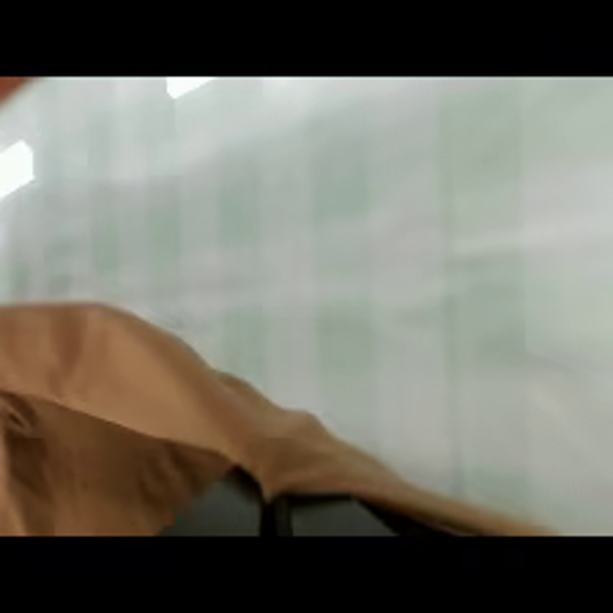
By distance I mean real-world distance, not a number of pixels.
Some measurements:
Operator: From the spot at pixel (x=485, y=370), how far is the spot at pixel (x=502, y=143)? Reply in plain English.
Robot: Looks like 9.9 cm.
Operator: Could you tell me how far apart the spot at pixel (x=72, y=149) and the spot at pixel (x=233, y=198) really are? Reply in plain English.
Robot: Straight line: 20.6 cm.
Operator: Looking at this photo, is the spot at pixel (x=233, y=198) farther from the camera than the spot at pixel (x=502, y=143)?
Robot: Yes.
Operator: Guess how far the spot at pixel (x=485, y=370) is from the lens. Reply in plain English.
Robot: That's 27.8 cm.
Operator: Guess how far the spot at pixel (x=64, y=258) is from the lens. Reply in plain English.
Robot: Somewhere near 54.2 cm.
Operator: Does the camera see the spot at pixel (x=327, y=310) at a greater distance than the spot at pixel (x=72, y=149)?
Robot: No.
